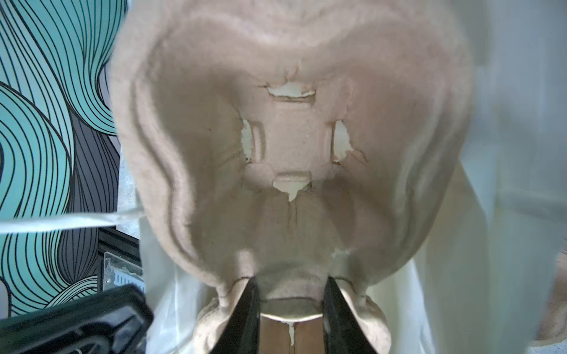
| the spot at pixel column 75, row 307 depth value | 0.070 metres. |
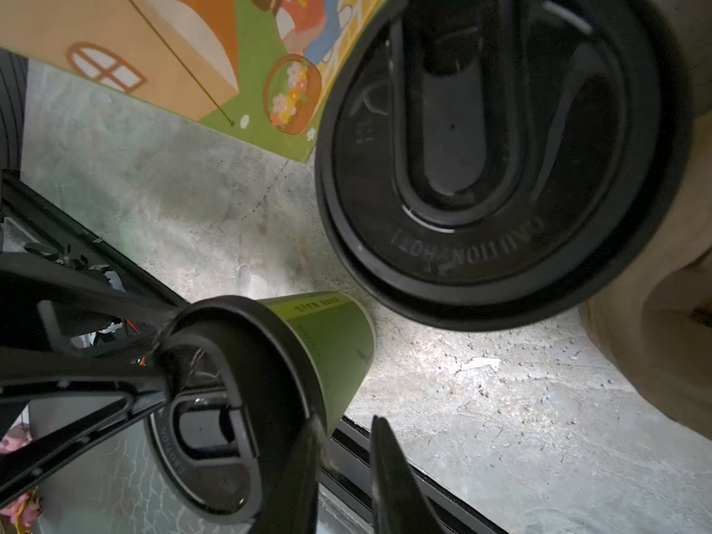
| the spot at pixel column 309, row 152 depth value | 0.217 metres. |
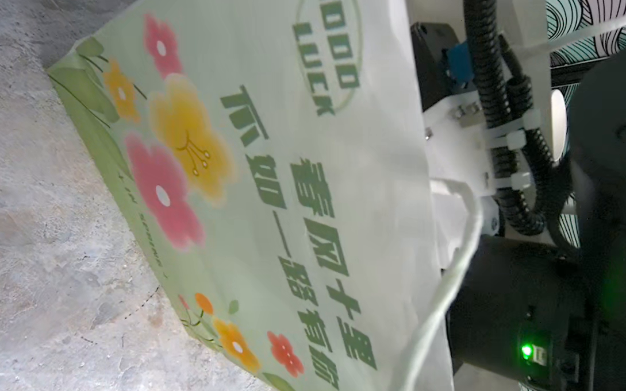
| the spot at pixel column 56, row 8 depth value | 0.283 metres. |
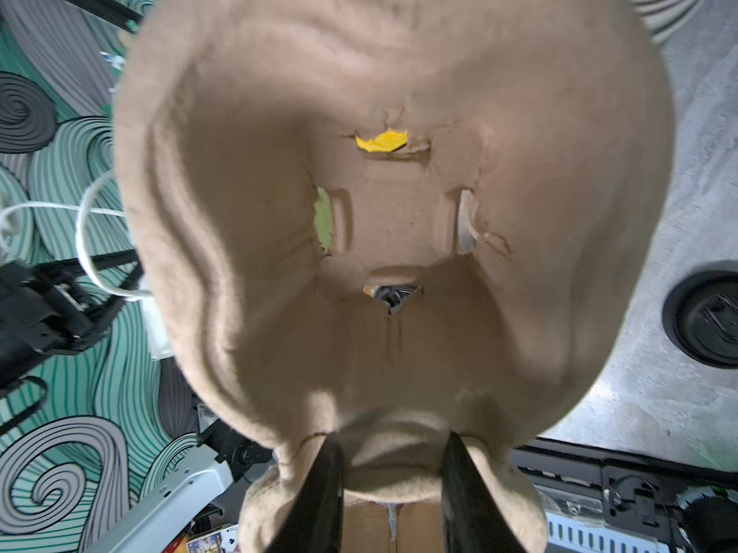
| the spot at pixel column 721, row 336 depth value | 0.271 metres. |
